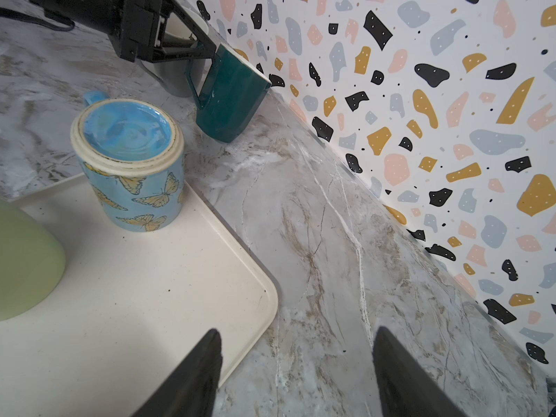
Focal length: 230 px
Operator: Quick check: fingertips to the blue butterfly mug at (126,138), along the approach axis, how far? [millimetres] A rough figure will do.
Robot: 148 mm
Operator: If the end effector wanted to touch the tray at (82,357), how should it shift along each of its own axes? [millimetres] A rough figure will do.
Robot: left 193 mm, then down 121 mm, then forward 72 mm
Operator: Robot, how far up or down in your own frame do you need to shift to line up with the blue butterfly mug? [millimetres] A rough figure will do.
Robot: up 45 mm
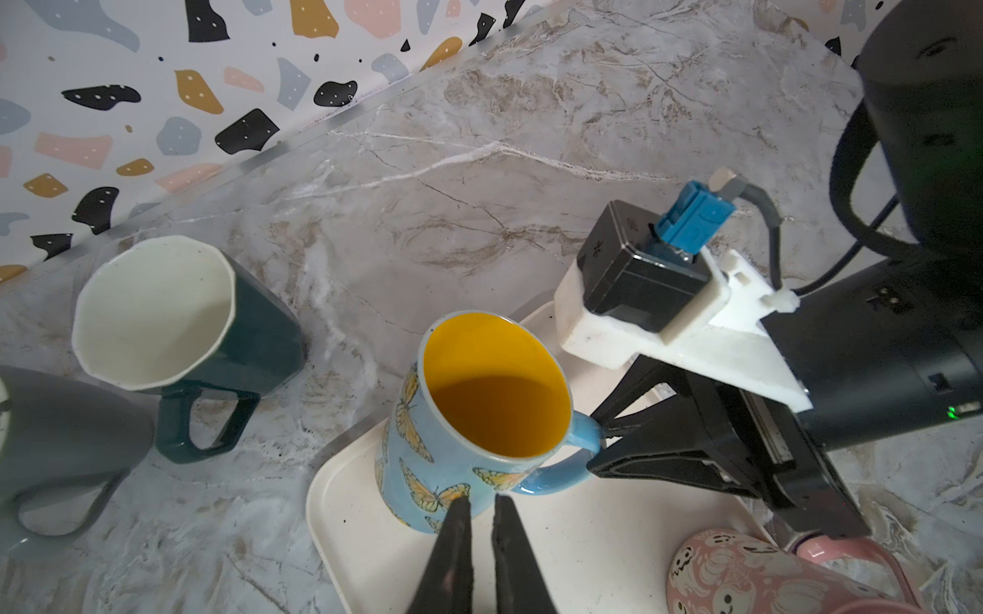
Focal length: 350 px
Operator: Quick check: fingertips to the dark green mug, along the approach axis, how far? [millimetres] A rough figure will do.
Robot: 154 mm
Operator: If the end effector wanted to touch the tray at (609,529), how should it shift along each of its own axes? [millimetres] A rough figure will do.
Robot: right 96 mm, then down 160 mm, then forward 106 mm
